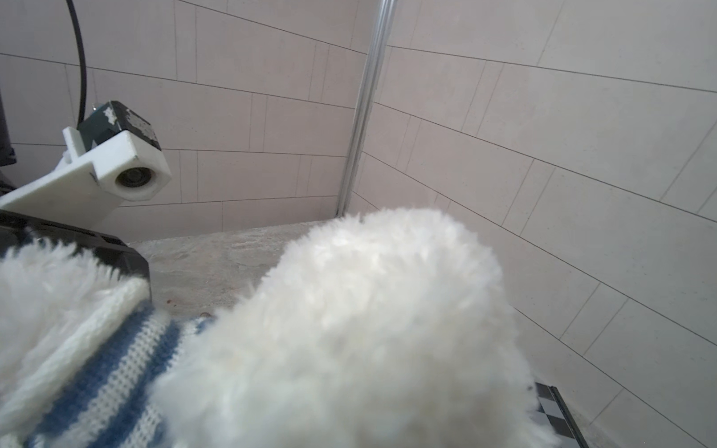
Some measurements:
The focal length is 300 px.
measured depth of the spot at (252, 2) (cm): 62.4
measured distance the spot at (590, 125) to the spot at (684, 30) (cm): 12.7
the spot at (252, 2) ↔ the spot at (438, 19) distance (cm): 40.6
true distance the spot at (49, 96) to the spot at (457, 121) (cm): 78.0
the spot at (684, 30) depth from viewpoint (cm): 43.4
